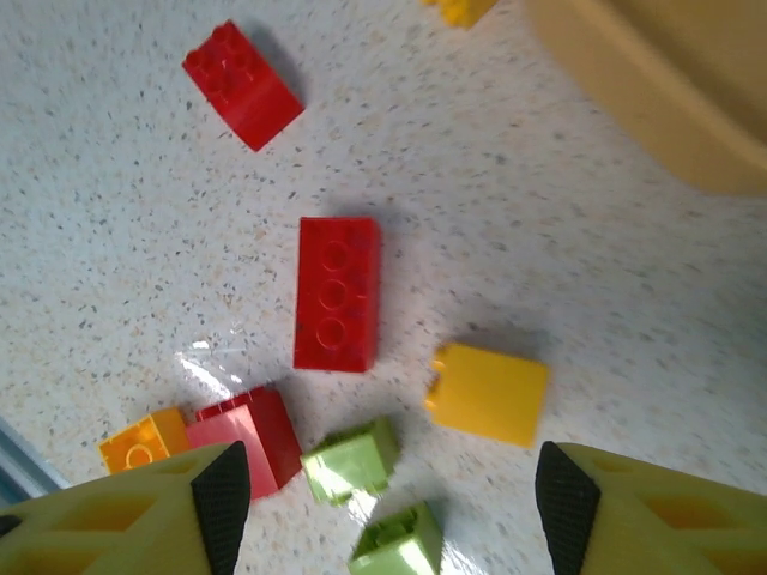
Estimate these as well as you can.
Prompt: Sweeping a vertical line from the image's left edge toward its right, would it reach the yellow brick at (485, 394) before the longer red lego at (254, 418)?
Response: No.

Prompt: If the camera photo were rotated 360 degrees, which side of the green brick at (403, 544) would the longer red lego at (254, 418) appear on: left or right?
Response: Left.

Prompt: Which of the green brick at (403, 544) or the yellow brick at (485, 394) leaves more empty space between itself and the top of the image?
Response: The green brick.

